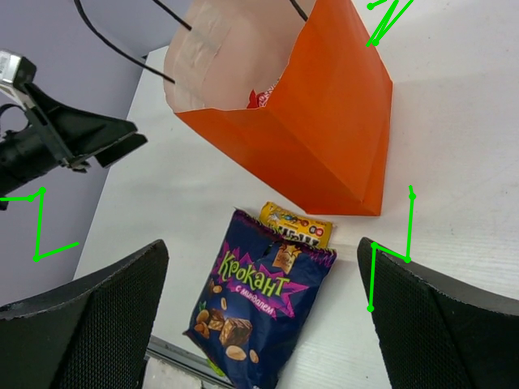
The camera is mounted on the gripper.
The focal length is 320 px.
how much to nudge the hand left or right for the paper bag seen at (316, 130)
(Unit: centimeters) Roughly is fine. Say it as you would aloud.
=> Right: four centimetres
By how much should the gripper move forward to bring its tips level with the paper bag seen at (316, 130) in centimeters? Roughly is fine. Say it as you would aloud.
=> Fourteen centimetres
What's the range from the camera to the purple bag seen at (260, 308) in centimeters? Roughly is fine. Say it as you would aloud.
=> Forty-two centimetres
